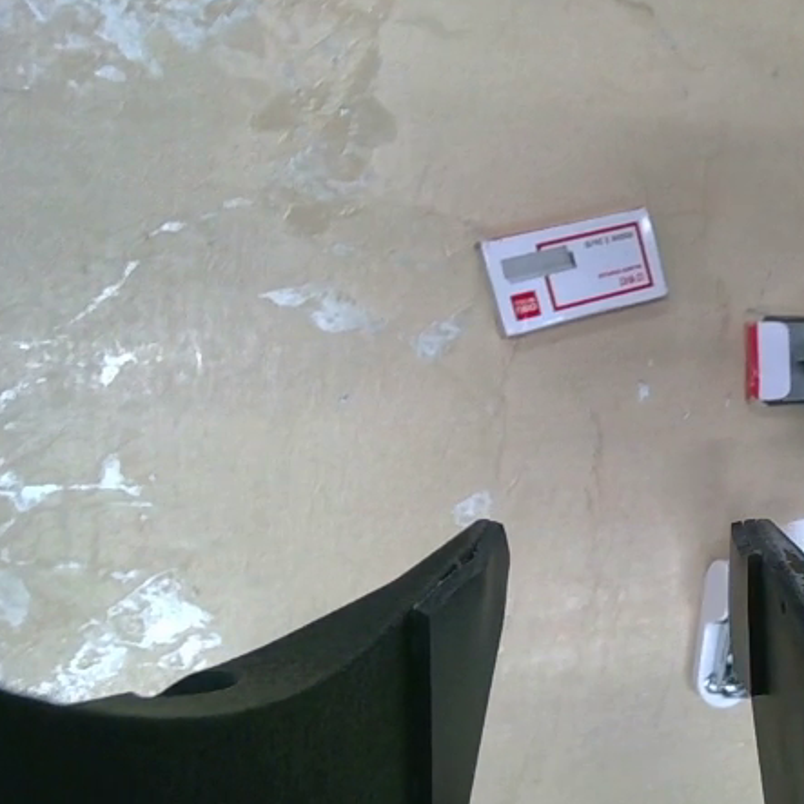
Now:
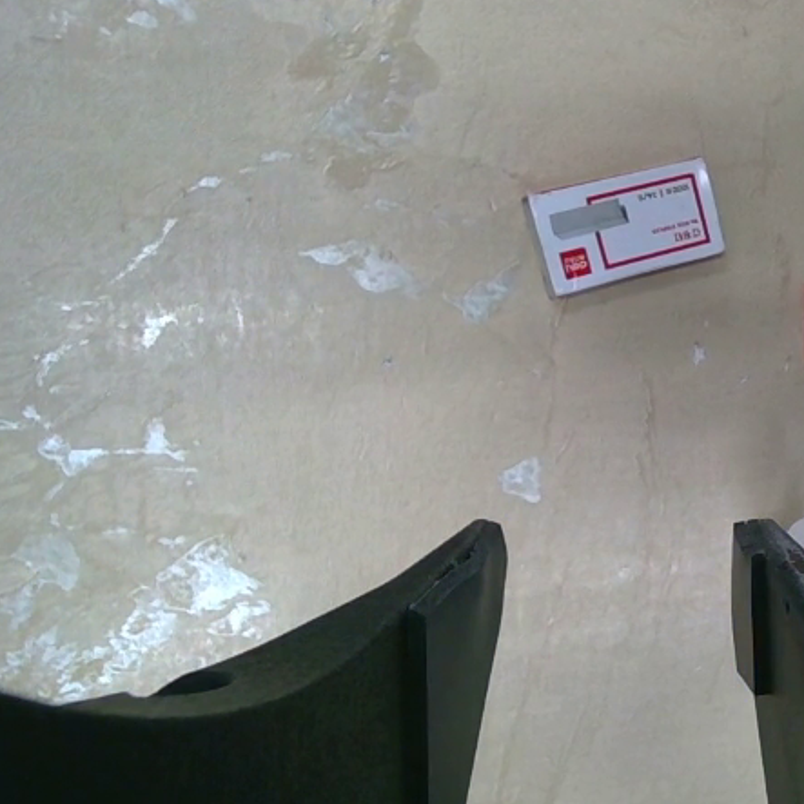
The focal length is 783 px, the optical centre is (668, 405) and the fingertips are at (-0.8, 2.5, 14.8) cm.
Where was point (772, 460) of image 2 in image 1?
[714, 491]
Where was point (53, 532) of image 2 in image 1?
[3, 568]
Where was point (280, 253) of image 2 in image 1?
[239, 294]
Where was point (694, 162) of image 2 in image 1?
[638, 211]
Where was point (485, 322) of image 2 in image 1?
[439, 360]
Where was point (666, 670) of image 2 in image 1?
[614, 696]
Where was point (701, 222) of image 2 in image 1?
[644, 267]
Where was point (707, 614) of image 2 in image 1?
[653, 641]
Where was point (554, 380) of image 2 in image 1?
[505, 416]
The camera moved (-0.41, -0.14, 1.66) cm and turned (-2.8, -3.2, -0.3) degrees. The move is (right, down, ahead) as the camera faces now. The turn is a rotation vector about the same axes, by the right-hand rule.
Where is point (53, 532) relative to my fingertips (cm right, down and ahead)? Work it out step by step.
In image 1: (3, 568)
Lens distortion: small
Without the rotation = (3, 568) rotated by (2.8, 3.2, 0.3) degrees = (79, 519)
Shift in x = 79 - 53 = 26 px
Pixels from centre = 79 - 668 = -589 px
Depth = (focal length * move right - pixels from centre * move ahead) / shift = (783 * (-0.41) - (-589) * 1.66) / 26 = (-321.03 - (-977.74)) / 26 = 656.71 / 26 = 25.3 cm
Right of the camera ~ -20.2 cm
Down from the camera ~ 4.2 cm
Offset = (right, down, depth) - fingertips = (-20.2, 4.2, 25.3) - (-0.8, 2.5, 14.8) = (-19.4, 1.7, 10.5) cm
Between the fingers? no
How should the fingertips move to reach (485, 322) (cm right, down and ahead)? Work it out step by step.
In image 1: (439, 360)
Lens distortion: small
Without the rotation = (439, 360) rotated by (2.8, 3.2, 0.3) degrees = (485, 321)
Shift in y = 321 - 322 = -1 px, too small to triangulate
Estimated depth ~ 28.8 cm
Right of the camera = (x - centre x) * depth / focal length = (485 - 668) * 28.8 / 783 = -6.7 cm
Down from the camera = (y - centre y) * depth / focal length = (322 - 405) * 28.8 / 783 = -3.1 cm
Offset = (right, down, depth) - fingertips = (-6.7, -3.1, 28.8) - (-0.8, 2.5, 14.8) = (-5.9, -5.6, 14.0) cm
Between the fingers? no
